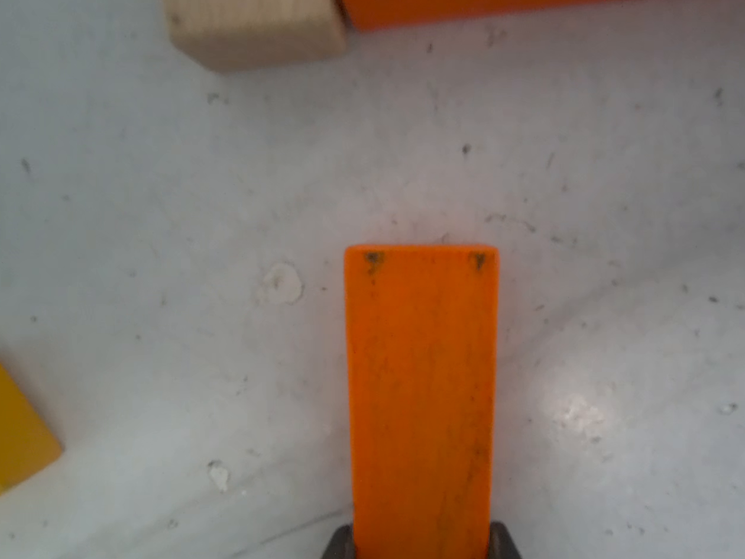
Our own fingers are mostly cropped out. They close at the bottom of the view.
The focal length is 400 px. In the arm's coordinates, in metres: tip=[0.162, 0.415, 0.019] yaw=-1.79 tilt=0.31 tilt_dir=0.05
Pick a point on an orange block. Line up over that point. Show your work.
Orange block: at (422, 425)
Going straight down, the gripper lands at: (422, 546)
Offset right in the picture: about 0.001 m
Offset up in the picture: about 0.033 m
Picture right, in the arm's axes = (cos(yaw), sin(yaw)) = (cos(-1.79), sin(-1.79)) = (-0.217, -0.976)
Picture up, in the arm's axes = (-sin(yaw), cos(yaw)) = (0.976, -0.217)
Move = offset right * picture right + offset up * picture up = 0.001 * (-0.217, -0.976) + 0.033 * (0.976, -0.217) = (0.032, -0.008) m
New position = tip + move = (0.162, 0.415) + (0.032, -0.008) = (0.194, 0.407) m
Length of the move = sqrt(0.032^2 + (-0.008)^2) = 0.033 m
Lined up to begin with (within 0.02 m)? 0.033 >= 0.02, so no
